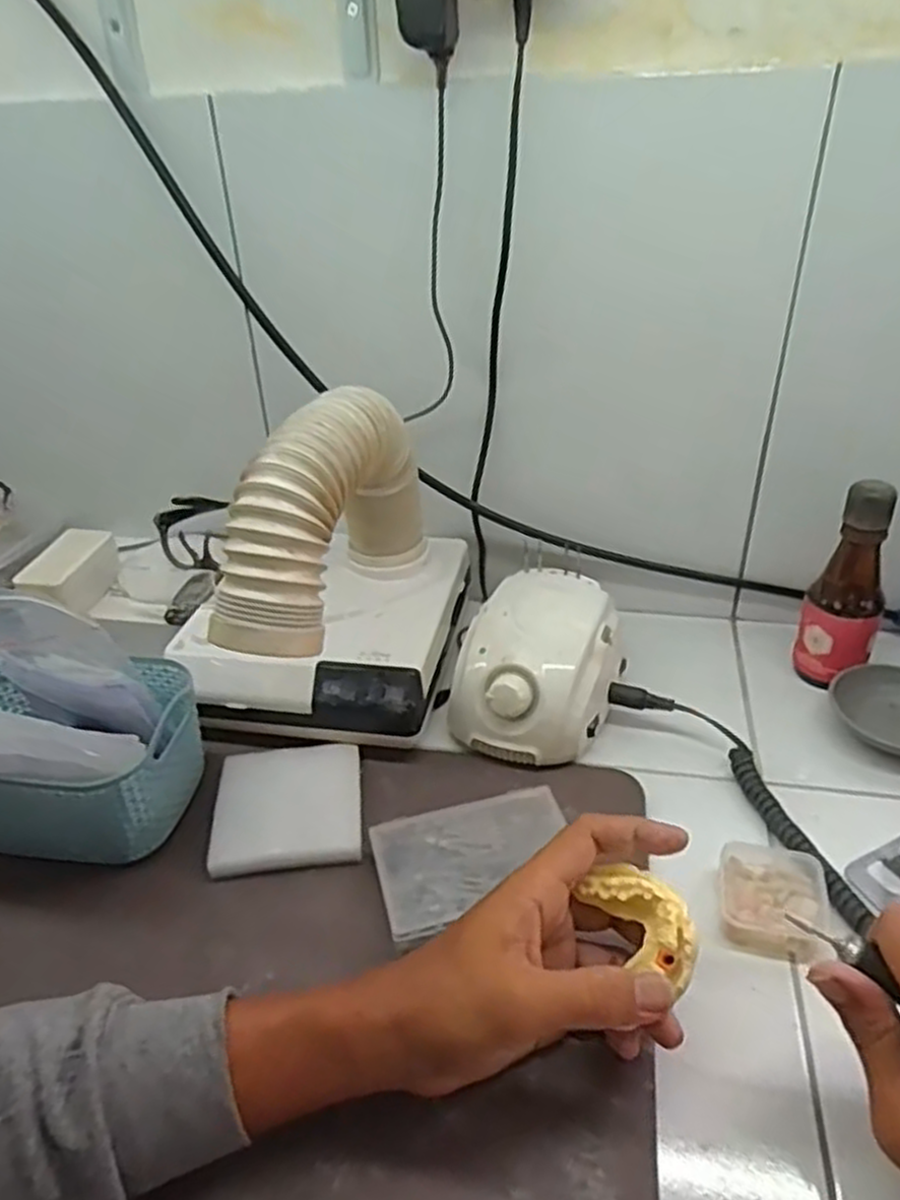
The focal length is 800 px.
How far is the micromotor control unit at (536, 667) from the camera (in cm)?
57.8
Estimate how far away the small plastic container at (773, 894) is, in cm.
45.1
